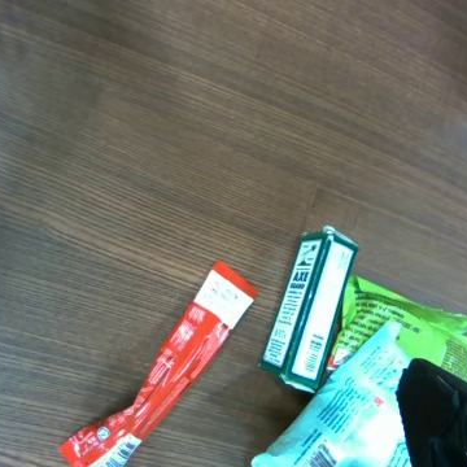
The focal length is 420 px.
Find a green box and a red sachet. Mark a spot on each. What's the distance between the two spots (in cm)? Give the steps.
Green box: pixel (309, 318), depth ≈ 25.2 cm
Red sachet: pixel (101, 446), depth ≈ 23.6 cm
Gap in the image plane ≈ 14.0 cm
Depth gap = 25.2 - 23.6 = 1.6 cm
Distance = √(gap in the image plane² + depth gap²) = √(14.0² + 1.6²) = 14.1 cm
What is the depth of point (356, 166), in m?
0.315
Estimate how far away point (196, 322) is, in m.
0.259
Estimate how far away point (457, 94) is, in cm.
35.0
